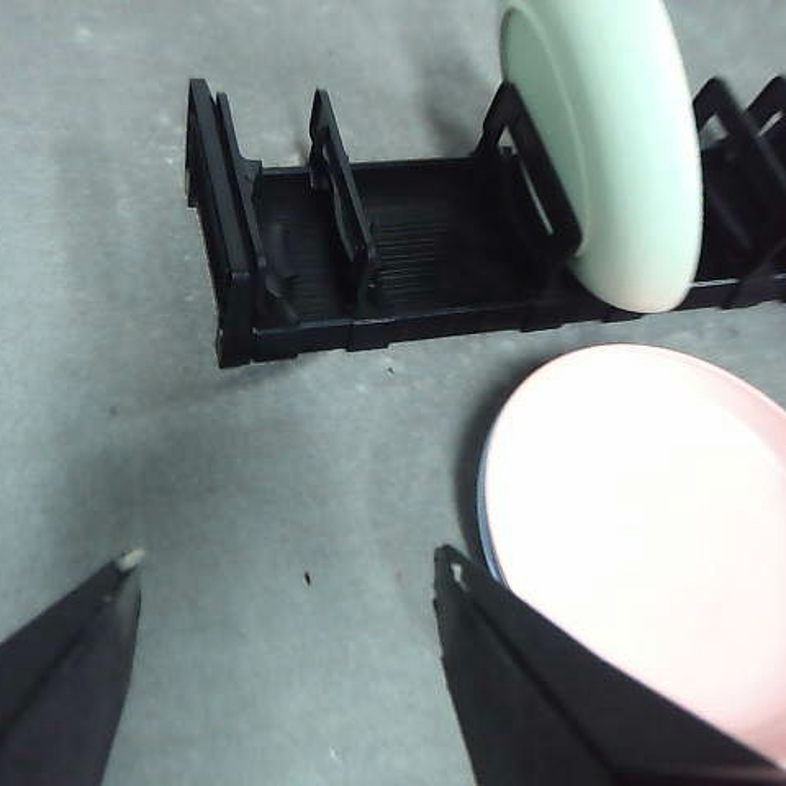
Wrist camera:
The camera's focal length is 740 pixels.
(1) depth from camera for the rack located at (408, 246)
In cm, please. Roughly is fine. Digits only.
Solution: 43
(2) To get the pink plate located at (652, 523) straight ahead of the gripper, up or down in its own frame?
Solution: down
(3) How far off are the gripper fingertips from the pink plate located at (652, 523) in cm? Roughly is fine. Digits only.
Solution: 31
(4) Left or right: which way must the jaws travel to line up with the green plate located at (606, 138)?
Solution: right
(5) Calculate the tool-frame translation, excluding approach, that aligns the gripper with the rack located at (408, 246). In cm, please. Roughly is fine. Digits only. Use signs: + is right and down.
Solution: [+7, +0]
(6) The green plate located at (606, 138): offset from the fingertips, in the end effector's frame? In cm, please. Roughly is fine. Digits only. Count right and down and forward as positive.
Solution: [+12, -6, +19]
